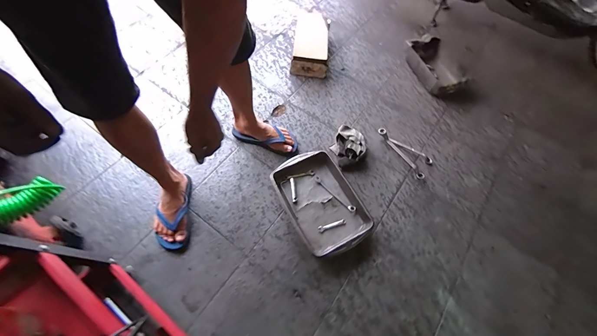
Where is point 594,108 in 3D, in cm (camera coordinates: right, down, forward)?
(138.4, -27.9, 121.4)

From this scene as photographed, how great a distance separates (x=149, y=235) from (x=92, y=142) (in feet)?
1.418

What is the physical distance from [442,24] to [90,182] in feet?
6.233

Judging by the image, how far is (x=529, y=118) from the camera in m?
1.179

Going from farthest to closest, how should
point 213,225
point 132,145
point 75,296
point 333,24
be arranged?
point 333,24 > point 213,225 > point 132,145 > point 75,296

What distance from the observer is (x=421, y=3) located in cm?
155.6

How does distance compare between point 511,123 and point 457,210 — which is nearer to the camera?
point 457,210

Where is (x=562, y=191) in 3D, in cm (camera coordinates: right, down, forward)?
(102.8, 9.2, 100.8)

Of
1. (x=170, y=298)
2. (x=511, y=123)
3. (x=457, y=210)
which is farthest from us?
(x=511, y=123)

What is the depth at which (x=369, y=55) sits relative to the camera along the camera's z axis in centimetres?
130.7

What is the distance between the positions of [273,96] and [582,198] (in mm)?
1289

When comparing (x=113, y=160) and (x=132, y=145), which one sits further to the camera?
(x=113, y=160)

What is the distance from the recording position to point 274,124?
1.071 meters

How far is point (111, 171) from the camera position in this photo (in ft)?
2.996

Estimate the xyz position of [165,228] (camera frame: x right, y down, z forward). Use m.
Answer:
(-0.421, 0.193, 0.822)

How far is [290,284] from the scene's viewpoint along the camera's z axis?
816 mm

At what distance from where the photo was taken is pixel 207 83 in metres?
0.457

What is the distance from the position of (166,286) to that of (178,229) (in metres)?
0.168

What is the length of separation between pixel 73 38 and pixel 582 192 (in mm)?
1608

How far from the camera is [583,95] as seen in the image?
49.12 inches

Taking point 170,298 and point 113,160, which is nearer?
point 170,298

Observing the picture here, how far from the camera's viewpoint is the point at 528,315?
0.810 meters

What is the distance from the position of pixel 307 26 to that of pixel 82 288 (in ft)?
4.335
